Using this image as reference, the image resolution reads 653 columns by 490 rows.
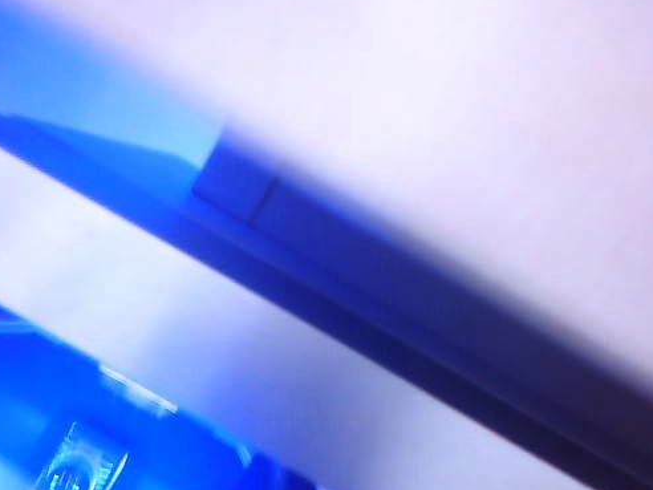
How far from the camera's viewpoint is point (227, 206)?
6.6 cm

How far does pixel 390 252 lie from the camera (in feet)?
0.211

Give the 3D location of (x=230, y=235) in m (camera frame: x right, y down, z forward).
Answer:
(-0.010, -0.001, 0.066)

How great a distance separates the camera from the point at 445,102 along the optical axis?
0.060 meters

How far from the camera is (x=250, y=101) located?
0.200 feet

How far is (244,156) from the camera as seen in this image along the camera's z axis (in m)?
0.064

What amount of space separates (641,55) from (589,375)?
33 millimetres

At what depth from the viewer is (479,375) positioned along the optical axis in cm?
6.6

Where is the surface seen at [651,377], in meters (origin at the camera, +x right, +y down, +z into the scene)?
(0.034, 0.014, 0.063)

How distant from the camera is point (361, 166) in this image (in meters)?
0.061

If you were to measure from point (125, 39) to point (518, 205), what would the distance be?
0.043 metres

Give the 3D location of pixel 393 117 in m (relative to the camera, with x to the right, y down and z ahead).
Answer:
(0.007, -0.013, 0.061)

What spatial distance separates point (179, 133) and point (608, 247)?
0.046 meters

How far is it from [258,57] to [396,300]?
2.9 centimetres

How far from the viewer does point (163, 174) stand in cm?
6.6

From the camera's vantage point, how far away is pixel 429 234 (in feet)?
0.204

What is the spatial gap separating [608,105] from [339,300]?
34 millimetres
